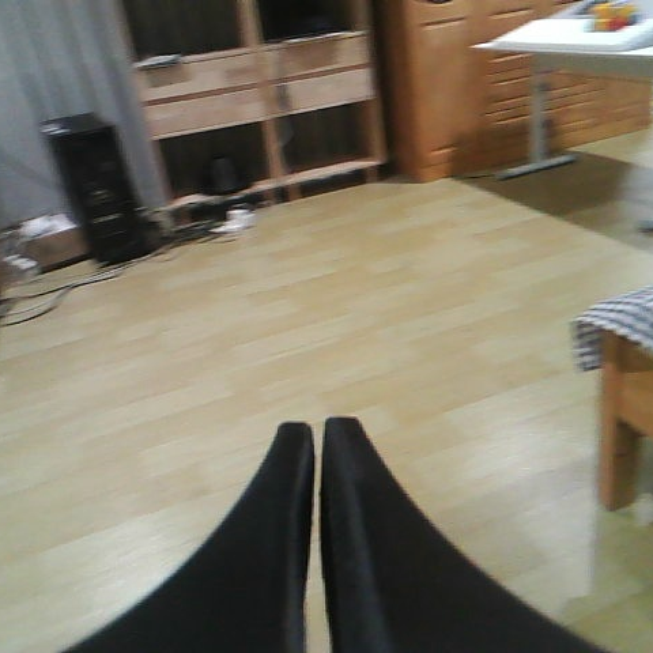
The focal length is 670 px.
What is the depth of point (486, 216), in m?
2.97
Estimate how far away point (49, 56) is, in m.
3.28
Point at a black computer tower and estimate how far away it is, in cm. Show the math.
Location: (83, 142)
Edges: (73, 116), (127, 259)
Size in the image = √((127 − 73)² + (259 − 116)²) = 153 px
Real size ≈ 67.6 cm
Distance from the camera = focal length × real size ÷ size in the image = 670 × 67.6 ÷ 153 = 296.0 cm
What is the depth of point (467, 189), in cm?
335.7
